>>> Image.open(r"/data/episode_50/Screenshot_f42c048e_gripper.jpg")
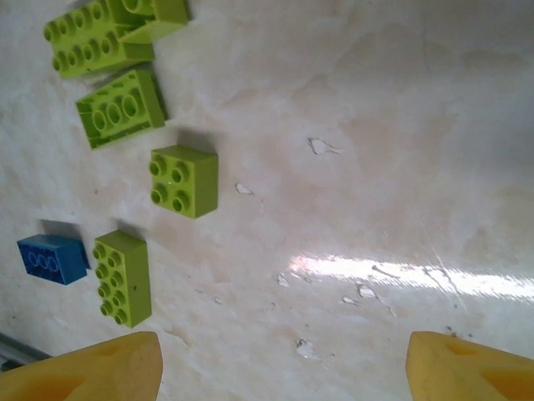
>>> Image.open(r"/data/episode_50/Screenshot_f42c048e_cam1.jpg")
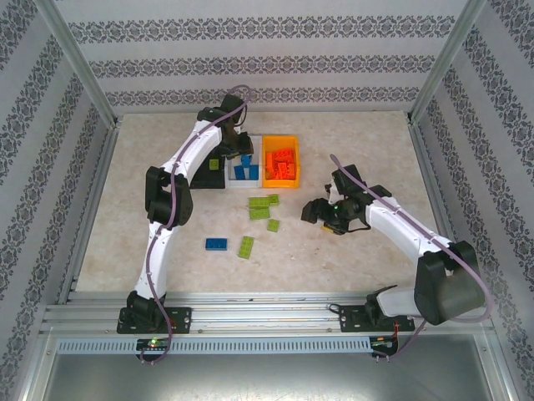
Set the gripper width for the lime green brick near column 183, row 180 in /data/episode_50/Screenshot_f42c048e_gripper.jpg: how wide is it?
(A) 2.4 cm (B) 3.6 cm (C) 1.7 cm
B

